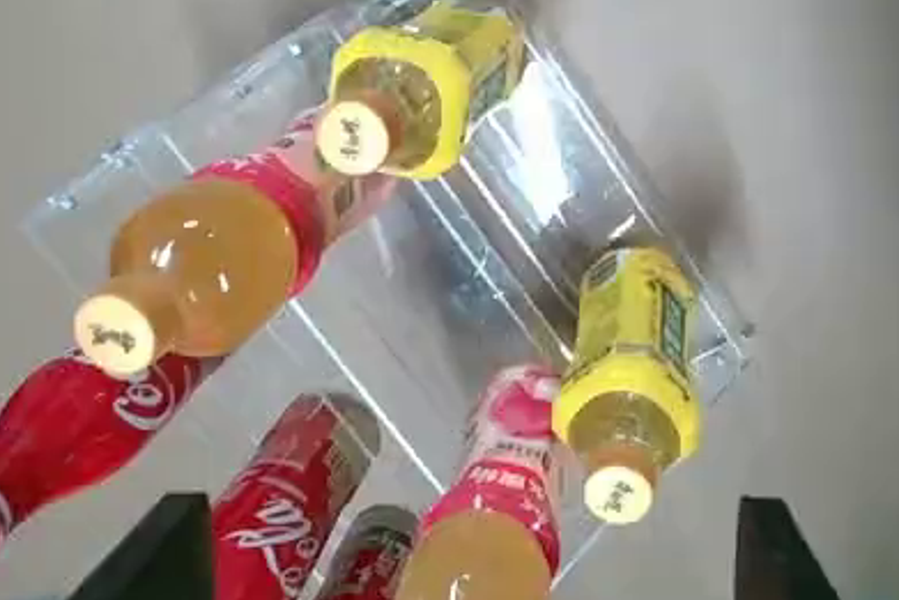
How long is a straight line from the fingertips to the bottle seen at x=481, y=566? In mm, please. 233 millimeters
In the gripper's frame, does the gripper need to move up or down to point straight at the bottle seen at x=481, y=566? down
